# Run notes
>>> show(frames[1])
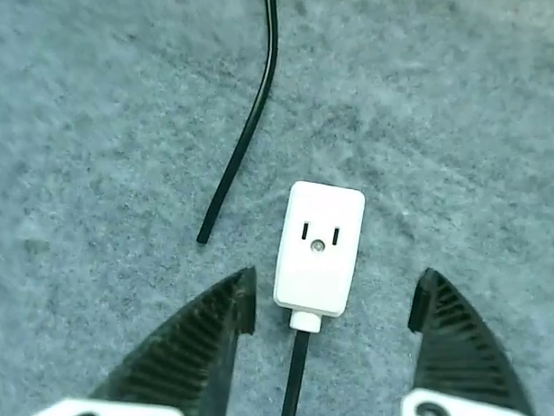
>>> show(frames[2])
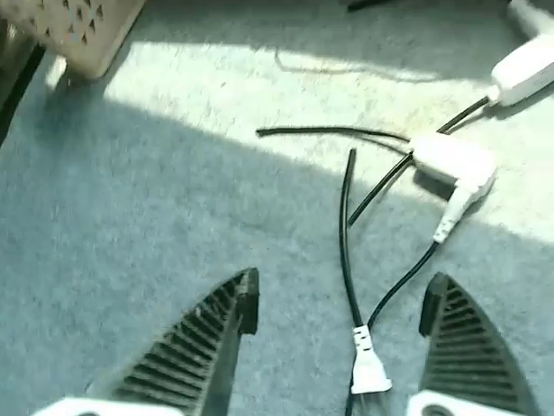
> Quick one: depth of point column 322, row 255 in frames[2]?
about 30.0 cm
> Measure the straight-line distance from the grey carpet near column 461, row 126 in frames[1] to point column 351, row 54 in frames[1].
about 5.9 cm
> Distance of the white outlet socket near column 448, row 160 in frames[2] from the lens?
about 24.8 cm
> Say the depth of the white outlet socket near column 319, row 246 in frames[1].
about 15.9 cm
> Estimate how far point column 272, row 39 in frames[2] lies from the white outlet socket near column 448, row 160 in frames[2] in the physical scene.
about 19.8 cm
